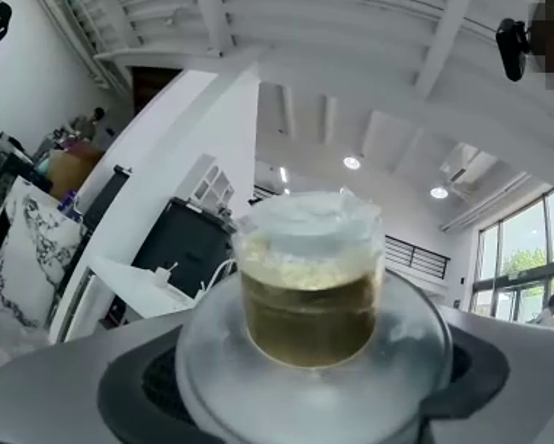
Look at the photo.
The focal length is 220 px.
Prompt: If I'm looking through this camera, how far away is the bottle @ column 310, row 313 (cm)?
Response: 6.6cm

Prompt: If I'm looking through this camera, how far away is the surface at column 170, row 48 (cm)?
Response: 199.4cm

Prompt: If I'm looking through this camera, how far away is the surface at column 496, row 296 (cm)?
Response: 339.3cm

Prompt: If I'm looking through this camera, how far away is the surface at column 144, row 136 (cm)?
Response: 197.3cm

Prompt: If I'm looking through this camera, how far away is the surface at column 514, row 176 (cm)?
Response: 312.7cm

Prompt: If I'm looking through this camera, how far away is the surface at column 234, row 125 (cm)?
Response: 311.3cm

